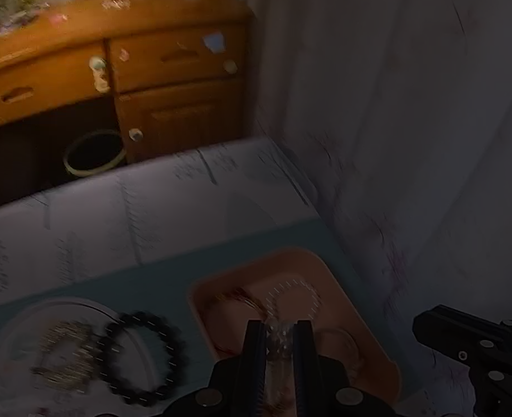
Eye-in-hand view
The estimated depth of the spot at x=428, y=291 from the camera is 0.392 m.
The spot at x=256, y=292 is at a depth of 0.340 m.
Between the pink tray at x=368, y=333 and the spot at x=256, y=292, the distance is 0.121 m.
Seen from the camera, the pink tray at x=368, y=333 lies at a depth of 0.271 m.
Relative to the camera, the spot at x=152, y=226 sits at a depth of 0.389 m.
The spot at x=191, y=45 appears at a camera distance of 0.764 m.
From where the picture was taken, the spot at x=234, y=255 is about 0.371 m away.
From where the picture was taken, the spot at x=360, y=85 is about 0.488 m away.
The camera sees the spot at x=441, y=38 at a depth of 0.314 m.
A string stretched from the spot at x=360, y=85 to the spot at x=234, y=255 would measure 0.326 m.
